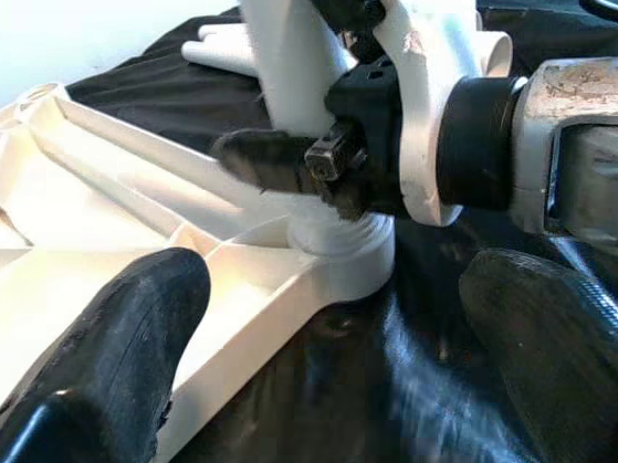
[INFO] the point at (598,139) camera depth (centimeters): 12.1
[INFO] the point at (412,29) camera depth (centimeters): 12.9
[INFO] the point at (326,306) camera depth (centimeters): 24.6
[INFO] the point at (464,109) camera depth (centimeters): 14.2
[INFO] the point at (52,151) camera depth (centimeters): 42.8
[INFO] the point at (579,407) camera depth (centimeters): 6.7
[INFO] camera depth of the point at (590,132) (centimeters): 12.2
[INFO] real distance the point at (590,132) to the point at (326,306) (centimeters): 15.7
